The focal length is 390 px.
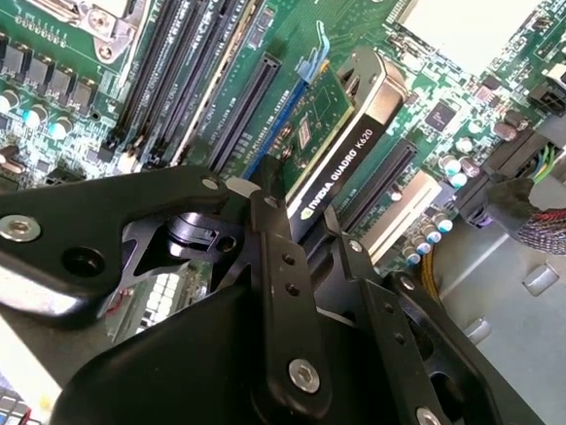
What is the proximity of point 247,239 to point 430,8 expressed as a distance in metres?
0.135

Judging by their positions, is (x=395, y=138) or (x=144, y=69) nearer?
(x=144, y=69)

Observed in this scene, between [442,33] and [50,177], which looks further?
[50,177]

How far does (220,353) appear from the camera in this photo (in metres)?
0.068

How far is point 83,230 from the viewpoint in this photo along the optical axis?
70 mm

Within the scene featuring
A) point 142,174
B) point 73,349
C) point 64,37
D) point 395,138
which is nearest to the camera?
point 73,349

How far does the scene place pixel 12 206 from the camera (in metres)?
0.067

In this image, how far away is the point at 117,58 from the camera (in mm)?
172

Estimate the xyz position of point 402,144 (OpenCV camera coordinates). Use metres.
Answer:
(0.061, -0.035, 0.197)

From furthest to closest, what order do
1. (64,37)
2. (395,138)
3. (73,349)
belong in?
1. (395,138)
2. (64,37)
3. (73,349)

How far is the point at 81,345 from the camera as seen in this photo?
61mm

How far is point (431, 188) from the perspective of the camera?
0.648 ft

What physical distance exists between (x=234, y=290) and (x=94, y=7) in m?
0.145

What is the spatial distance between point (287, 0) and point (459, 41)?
0.255 ft

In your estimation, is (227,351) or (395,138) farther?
(395,138)

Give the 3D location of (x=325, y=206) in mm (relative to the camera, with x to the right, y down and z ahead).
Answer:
(15, -2, 133)

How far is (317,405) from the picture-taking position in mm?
61

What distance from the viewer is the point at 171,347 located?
65mm

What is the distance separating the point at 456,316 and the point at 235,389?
0.173 meters

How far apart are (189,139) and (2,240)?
0.133m

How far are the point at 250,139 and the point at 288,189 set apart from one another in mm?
70

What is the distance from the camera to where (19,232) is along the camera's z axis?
63 mm

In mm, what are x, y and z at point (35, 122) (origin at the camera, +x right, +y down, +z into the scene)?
(-119, -43, 179)
